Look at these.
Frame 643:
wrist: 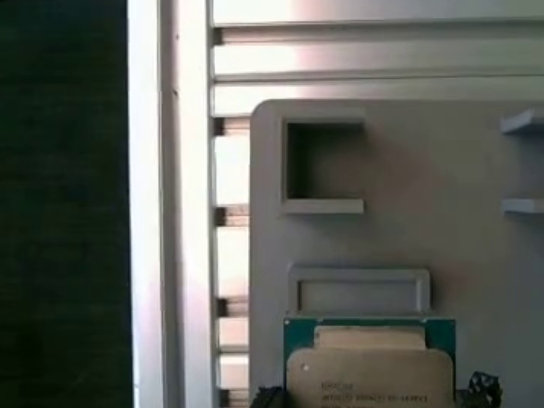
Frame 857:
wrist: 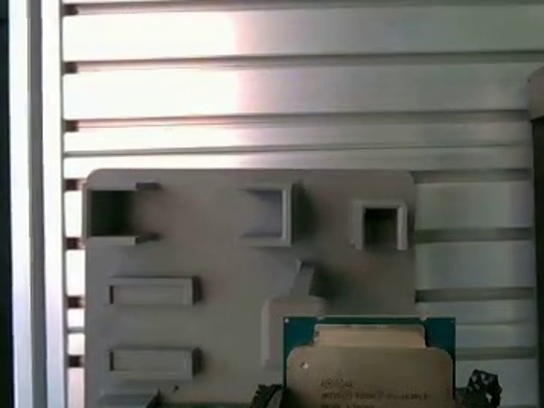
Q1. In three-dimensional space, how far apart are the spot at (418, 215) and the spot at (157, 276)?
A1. It's about 177 millimetres.

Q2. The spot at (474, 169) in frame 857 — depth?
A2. About 393 millimetres.

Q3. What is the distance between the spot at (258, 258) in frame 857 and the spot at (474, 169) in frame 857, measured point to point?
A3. Best guess: 156 millimetres.

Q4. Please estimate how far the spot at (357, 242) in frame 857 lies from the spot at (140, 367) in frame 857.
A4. Roughly 164 millimetres.

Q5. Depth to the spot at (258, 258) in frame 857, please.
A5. Roughly 404 millimetres from the viewpoint.

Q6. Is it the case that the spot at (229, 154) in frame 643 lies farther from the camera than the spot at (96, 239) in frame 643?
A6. No.

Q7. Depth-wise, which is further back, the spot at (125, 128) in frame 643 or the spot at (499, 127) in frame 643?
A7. The farther one is the spot at (125, 128) in frame 643.

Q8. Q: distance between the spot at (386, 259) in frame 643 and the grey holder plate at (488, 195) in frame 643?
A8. Around 51 millimetres, point to point.

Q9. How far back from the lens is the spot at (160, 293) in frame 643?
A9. Close to 273 millimetres.

